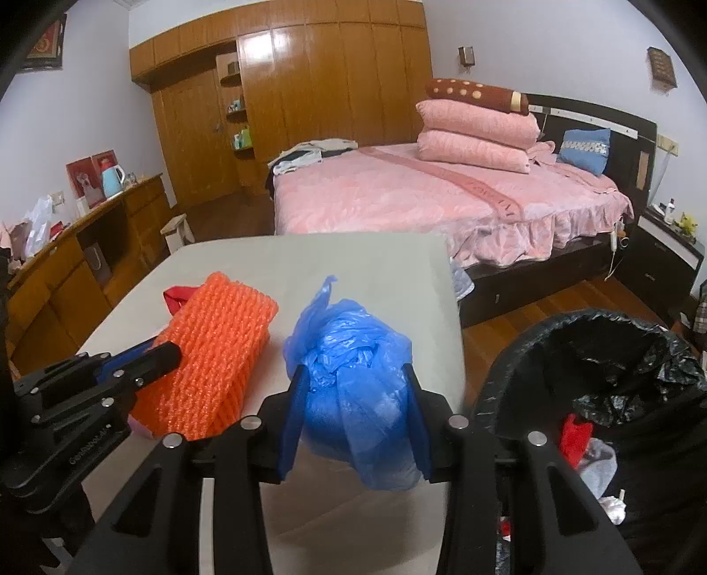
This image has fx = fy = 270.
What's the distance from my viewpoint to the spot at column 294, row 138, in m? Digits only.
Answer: 2.676
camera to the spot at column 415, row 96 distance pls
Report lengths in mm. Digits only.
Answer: 2670
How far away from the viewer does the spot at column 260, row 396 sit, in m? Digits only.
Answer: 0.225
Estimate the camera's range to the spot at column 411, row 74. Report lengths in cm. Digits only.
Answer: 247.3
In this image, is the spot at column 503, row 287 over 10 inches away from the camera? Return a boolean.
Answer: True
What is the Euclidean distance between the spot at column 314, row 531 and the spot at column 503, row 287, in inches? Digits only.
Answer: 36.1
